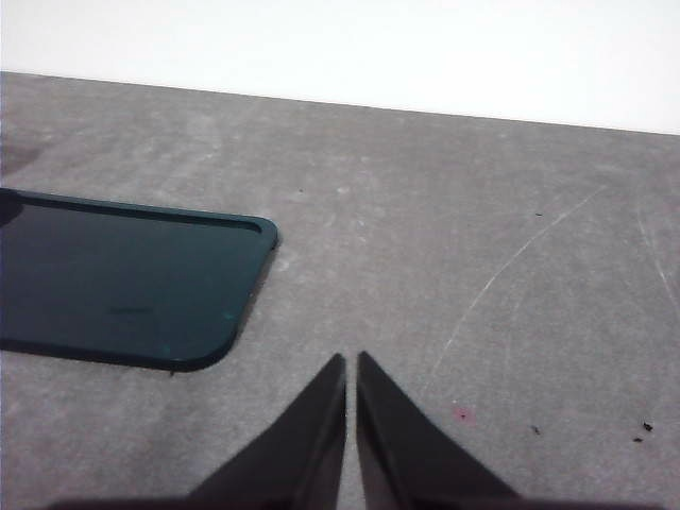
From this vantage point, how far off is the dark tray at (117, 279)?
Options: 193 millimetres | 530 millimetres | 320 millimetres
320 millimetres
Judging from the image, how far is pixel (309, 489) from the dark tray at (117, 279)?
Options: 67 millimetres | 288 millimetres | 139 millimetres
288 millimetres
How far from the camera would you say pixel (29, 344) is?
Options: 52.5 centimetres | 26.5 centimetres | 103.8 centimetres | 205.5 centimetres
26.5 centimetres
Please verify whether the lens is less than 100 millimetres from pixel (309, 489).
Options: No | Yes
Yes
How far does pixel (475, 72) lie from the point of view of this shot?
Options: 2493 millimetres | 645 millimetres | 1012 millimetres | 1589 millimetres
645 millimetres
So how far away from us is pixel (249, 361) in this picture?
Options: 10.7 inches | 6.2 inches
10.7 inches
